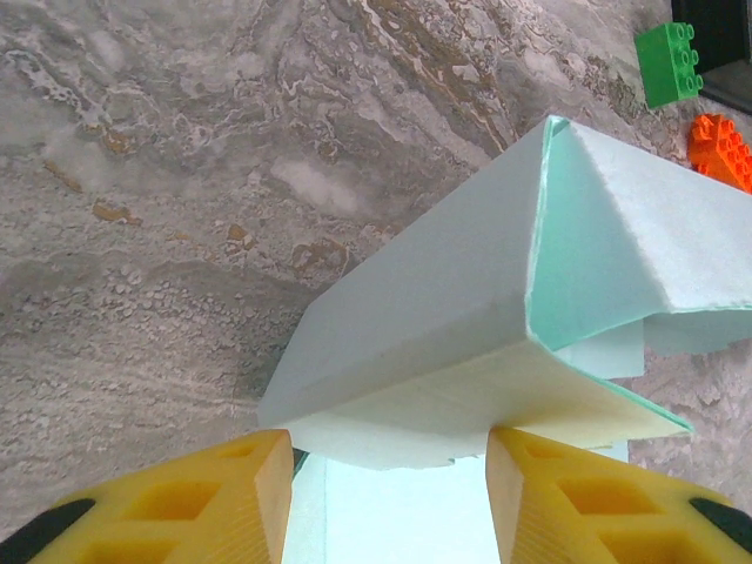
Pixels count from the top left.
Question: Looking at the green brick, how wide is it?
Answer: 3.5 centimetres

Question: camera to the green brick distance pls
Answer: 28.9 centimetres

